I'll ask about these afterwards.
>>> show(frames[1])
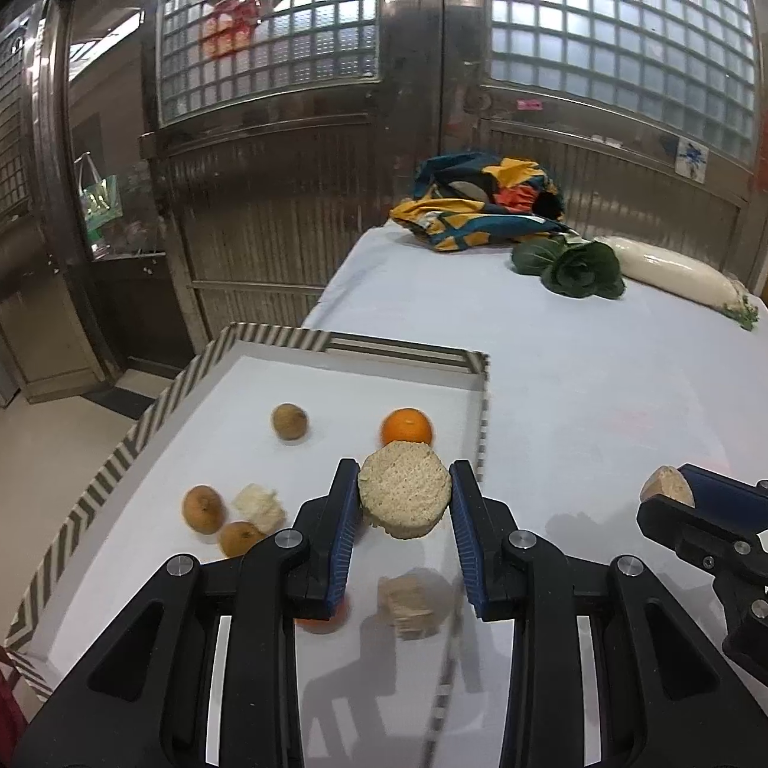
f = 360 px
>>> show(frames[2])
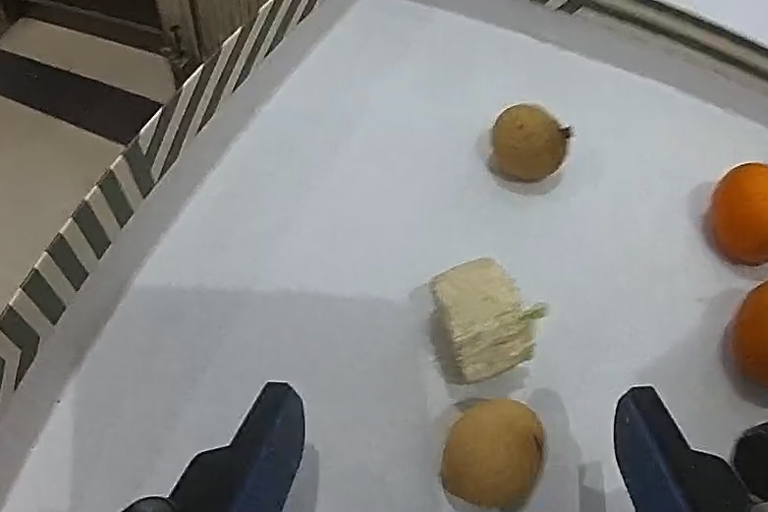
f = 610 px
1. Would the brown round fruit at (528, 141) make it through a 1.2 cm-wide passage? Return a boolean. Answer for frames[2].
False
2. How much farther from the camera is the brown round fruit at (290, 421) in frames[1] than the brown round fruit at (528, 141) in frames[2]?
5.2 cm
